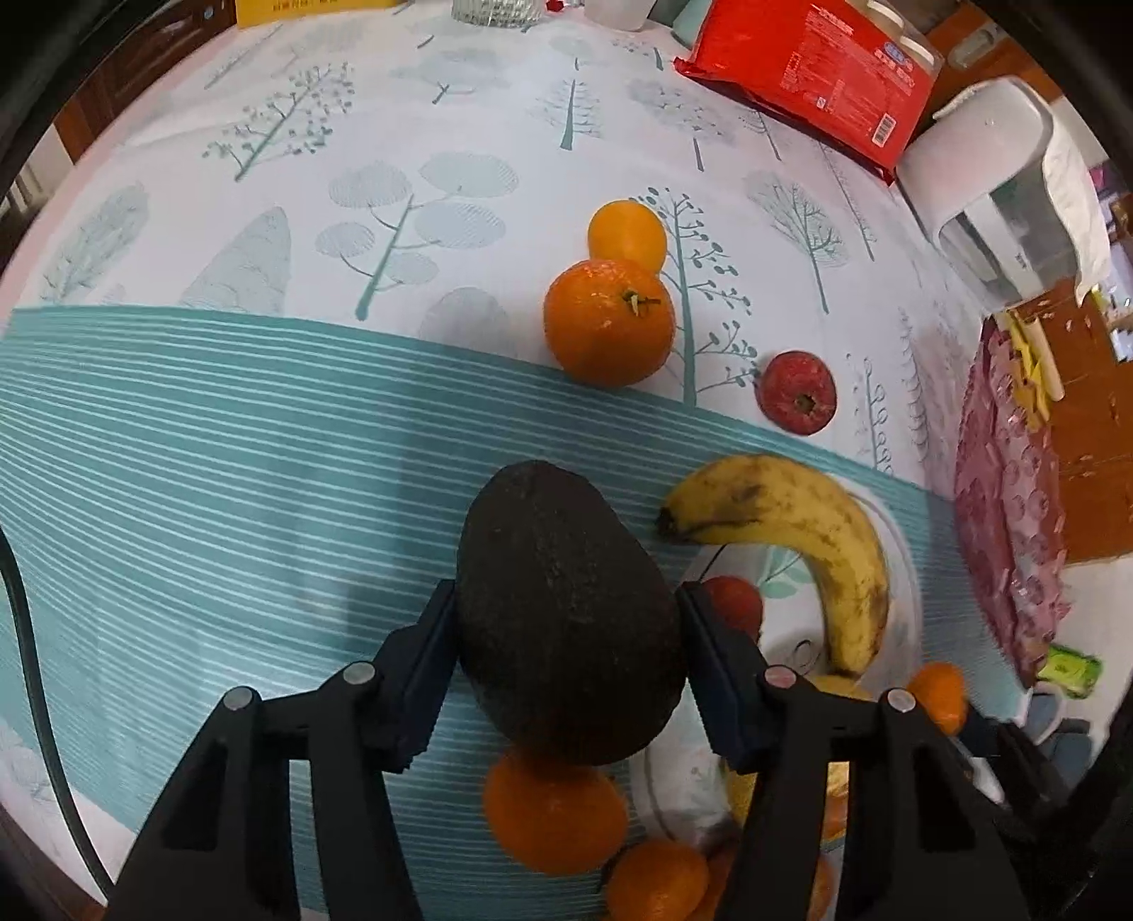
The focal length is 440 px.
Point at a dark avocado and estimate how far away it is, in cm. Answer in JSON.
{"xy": [572, 657], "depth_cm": 8.0}
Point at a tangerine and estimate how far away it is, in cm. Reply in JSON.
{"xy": [607, 314], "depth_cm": 12.1}
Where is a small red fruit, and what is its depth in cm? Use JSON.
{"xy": [796, 391], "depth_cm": 15.3}
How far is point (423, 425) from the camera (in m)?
0.134
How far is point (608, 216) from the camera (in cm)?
14.2
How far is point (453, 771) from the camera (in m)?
0.116
